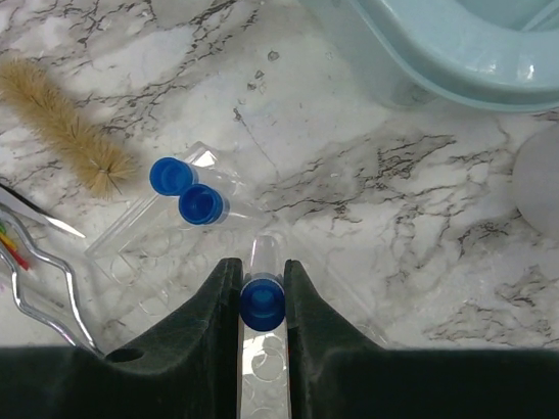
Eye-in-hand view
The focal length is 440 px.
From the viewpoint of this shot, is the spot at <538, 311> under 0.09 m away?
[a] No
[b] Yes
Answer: [a]
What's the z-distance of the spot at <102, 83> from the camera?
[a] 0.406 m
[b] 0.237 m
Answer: [b]
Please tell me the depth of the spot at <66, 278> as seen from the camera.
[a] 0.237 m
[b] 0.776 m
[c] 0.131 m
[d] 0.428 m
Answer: [a]
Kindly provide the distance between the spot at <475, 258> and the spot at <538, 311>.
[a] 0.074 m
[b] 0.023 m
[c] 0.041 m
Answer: [c]
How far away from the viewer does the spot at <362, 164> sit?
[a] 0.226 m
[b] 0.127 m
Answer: [a]
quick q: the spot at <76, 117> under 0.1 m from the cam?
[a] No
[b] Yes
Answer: [a]
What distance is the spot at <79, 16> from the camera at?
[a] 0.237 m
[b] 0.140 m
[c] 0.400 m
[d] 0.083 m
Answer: [a]
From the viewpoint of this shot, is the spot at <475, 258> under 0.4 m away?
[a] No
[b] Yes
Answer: [b]
